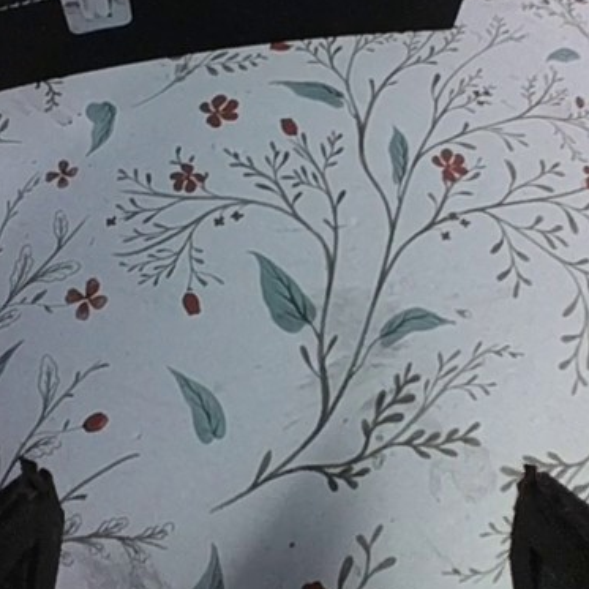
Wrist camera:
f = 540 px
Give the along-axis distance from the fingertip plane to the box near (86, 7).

about 0.145 m

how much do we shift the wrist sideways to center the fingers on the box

left 0.077 m

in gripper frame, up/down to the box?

up 0.088 m

